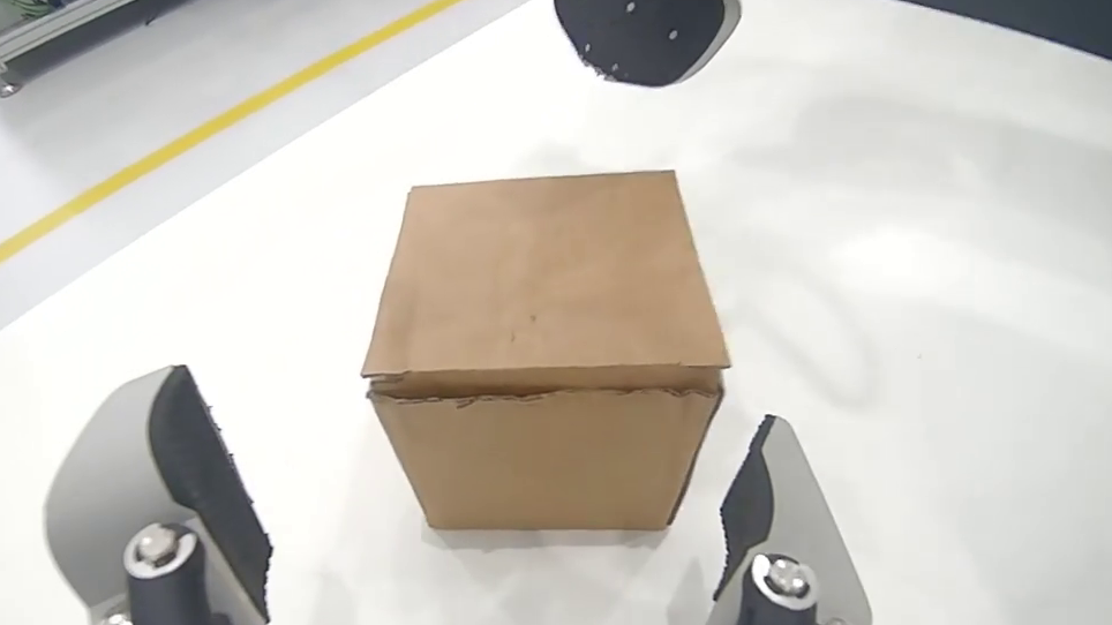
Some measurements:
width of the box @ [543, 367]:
8.0 cm.
